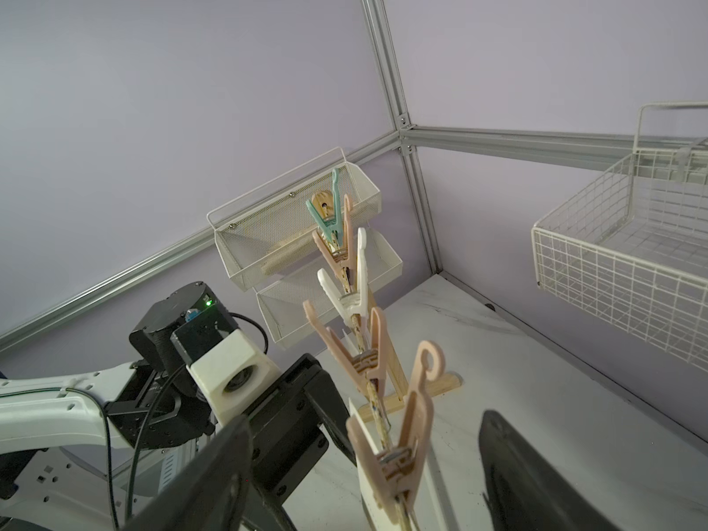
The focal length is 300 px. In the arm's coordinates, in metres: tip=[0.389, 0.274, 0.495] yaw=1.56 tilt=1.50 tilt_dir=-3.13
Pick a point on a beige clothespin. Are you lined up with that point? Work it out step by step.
Beige clothespin: at (391, 469)
Spot straight below the gripper: (400, 506)
Error right in the picture ~ -0.001 m
Error up in the picture ~ 0.010 m
Picture right, in the arm's axes = (cos(yaw), sin(yaw)) = (cos(1.56), sin(1.56)) = (0.011, 1.000)
Picture up, in the arm's axes = (-sin(yaw), cos(yaw)) = (-1.000, 0.011)
Move = error right * picture right + error up * picture up = -0.001 * (0.011, 1.000) + 0.010 * (-1.000, 0.011) = (-0.010, -0.001) m
Goal = tip + move = (0.389, 0.274) + (-0.010, -0.001) = (0.379, 0.273) m
Length of the move = sqrt((-0.010)**2 + (-0.001)**2) = 0.010 m
Lined up (within 0.02 m)? 0.010 < 0.02, so yes
